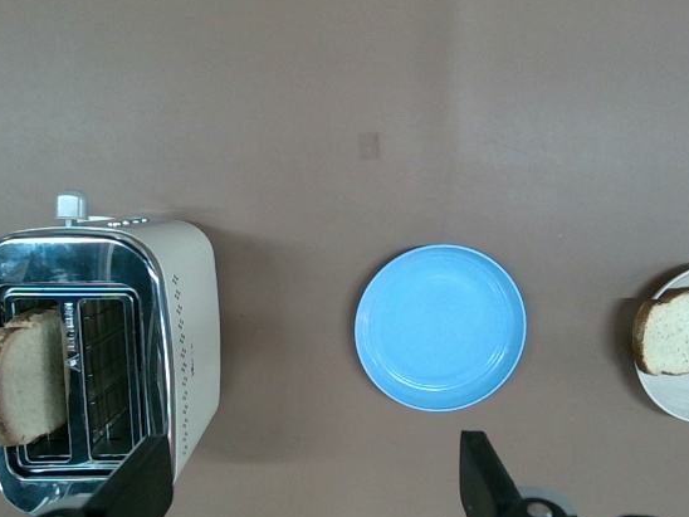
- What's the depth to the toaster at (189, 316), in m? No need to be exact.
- Approximately 0.44 m
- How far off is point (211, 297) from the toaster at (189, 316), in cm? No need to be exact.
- Approximately 8 cm
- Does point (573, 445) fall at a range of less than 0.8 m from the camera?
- Yep
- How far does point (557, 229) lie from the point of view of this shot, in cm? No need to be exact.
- Approximately 57 cm
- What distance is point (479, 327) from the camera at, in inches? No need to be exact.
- Approximately 23 in
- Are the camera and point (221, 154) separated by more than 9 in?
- Yep
